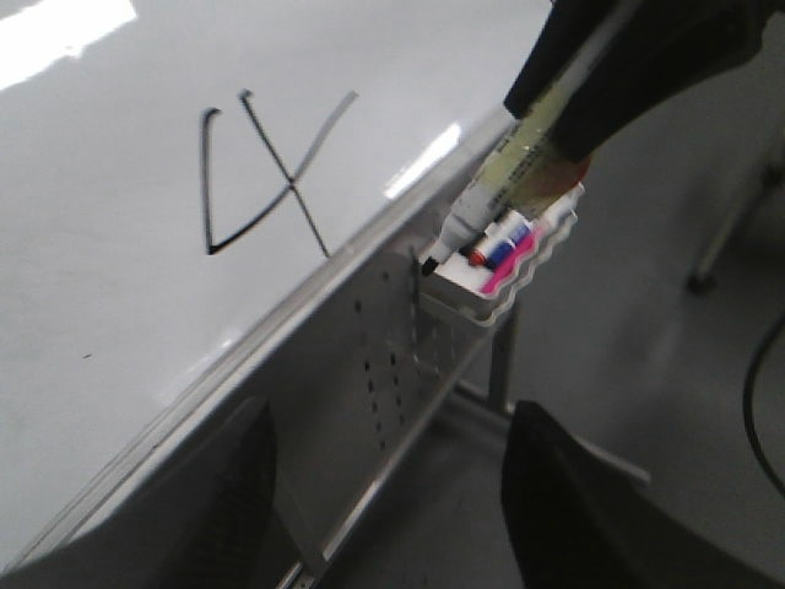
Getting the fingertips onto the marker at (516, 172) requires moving 45 mm right, 30 mm up and 111 mm forward.
